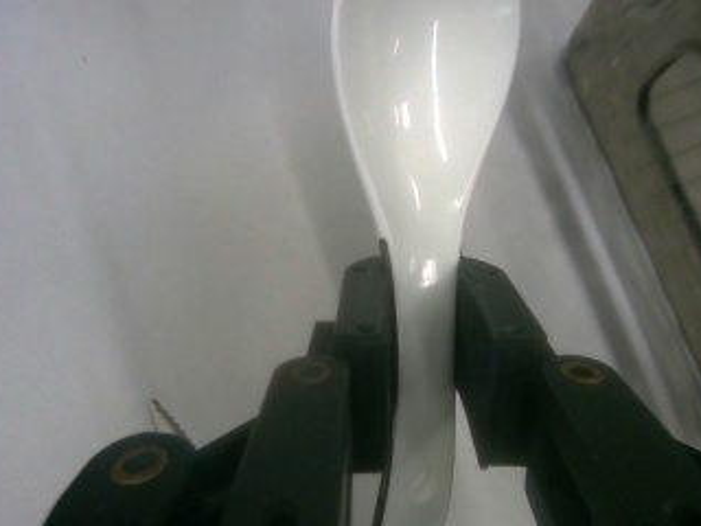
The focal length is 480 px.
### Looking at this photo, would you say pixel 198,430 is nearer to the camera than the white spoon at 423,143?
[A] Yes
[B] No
B

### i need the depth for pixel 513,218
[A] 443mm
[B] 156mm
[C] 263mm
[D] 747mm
B

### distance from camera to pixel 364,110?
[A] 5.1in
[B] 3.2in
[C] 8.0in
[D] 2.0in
B

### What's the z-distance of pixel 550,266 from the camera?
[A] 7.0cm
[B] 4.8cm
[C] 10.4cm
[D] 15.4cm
D

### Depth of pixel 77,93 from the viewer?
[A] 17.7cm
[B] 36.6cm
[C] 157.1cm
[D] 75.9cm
A

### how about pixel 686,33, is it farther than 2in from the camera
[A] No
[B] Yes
B

